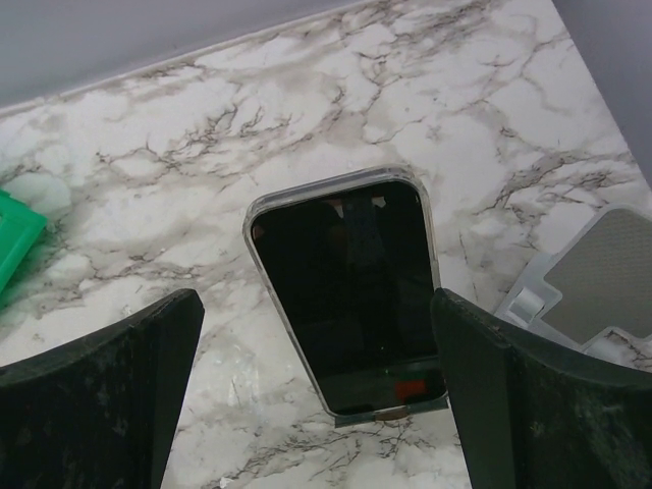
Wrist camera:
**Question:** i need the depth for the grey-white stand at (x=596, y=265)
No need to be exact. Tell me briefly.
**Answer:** Along the camera's viewing axis, the grey-white stand at (x=596, y=265) is 0.21 m out.

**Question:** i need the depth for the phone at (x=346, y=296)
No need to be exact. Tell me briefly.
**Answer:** Along the camera's viewing axis, the phone at (x=346, y=296) is 0.18 m out.

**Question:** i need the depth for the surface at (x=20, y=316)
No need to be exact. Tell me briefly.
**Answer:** Along the camera's viewing axis, the surface at (x=20, y=316) is 0.36 m out.

